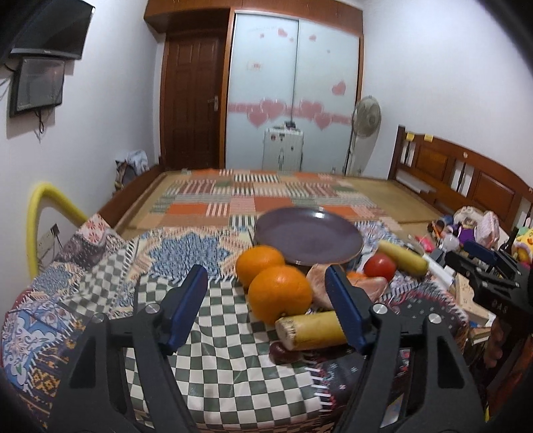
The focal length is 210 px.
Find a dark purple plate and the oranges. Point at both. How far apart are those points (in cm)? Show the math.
Dark purple plate: at (307, 238), depth ≈ 35.9 cm
Oranges: at (279, 294), depth ≈ 18.1 cm
Offset across the image ≈ 6.8 cm
Depth offset = 35.9 − 18.1 = 17.8 cm
Total distance = √(offset across the image² + depth offset²) = √(6.8² + 17.8²) = 19.1 cm
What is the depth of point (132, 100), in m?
1.579
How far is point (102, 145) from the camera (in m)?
1.213
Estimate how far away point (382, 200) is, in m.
1.127
